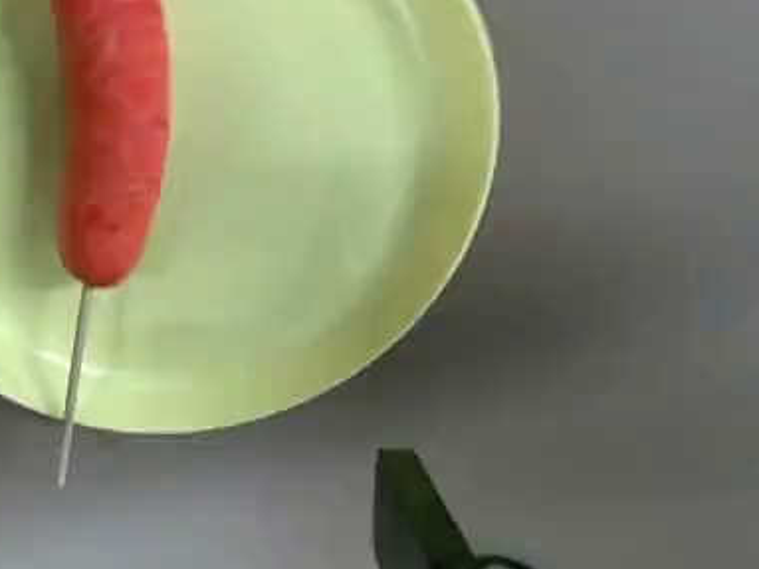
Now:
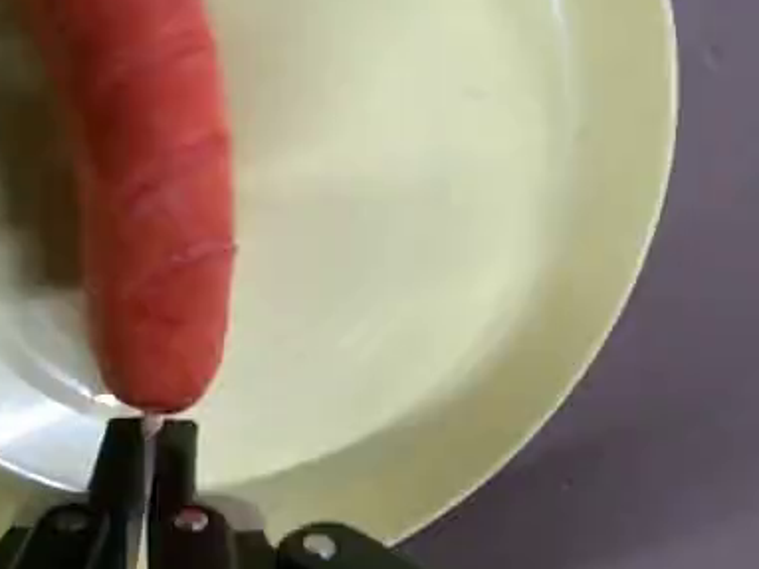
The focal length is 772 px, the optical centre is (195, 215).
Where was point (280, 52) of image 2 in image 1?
[223, 63]
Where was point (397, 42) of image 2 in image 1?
[305, 61]
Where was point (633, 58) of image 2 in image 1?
[468, 84]
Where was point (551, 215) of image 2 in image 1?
[416, 188]
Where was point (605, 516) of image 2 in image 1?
[469, 421]
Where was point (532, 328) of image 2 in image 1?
[398, 267]
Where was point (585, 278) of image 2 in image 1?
[435, 234]
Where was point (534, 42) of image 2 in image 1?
[404, 67]
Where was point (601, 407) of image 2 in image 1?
[464, 335]
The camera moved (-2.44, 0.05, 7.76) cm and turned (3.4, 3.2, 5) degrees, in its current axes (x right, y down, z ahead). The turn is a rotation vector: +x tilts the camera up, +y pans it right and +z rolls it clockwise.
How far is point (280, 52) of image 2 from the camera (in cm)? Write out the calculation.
Same point in image 1: (223, 63)
Lens distortion: small
With the camera's turn undone = (223, 63) rotated by (-3.4, -3.2, -5) degrees = (169, 110)
Parallax in x = 169 - 280 = -111 px
Pixels from centre = 169 - 195 = -26 px
Depth = (focal length * move right - pixels from centre * move ahead) / parallax = (772 * (-2.44) - (-26) * 7.76) / (-111) = (-1883.68 - (-201.76)) / (-111) = -1681.92 / (-111) = 15.2 cm
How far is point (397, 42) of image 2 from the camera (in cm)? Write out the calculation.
Same point in image 1: (305, 61)
Lens distortion: small
With the camera's turn undone = (305, 61) rotated by (-3.4, -3.2, -5) degrees = (249, 102)
Parallax in x = 249 - 397 = -148 px
Pixels from centre = 249 - 195 = 54 px
Depth = (focal length * move right - pixels from centre * move ahead) / parallax = (772 * (-2.44) - 54 * 7.76) / (-148) = (-1883.68 - 419.04) / (-148) = -2302.72 / (-148) = 15.6 cm
